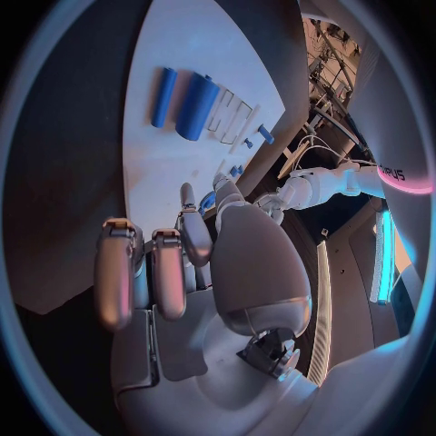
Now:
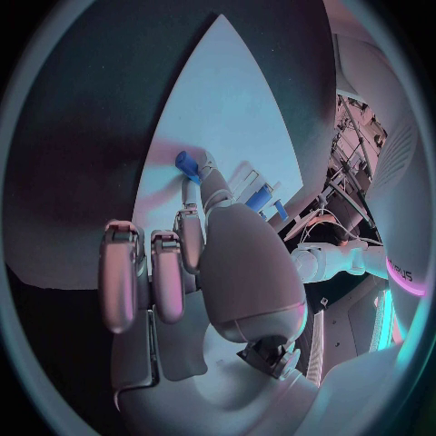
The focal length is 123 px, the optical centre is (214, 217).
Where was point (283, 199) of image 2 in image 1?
[267, 124]
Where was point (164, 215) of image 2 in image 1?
[154, 157]
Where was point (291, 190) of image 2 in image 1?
[273, 114]
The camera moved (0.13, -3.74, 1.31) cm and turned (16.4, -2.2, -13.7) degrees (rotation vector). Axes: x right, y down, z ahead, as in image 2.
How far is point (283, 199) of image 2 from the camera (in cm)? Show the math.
Match in image 1: (267, 124)
Lens distortion: too large to triangulate
Depth by eye: about 31.3 cm
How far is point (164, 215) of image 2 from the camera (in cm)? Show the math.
Match in image 1: (154, 157)
Lens distortion: too large to triangulate
Depth by eye: about 15.8 cm
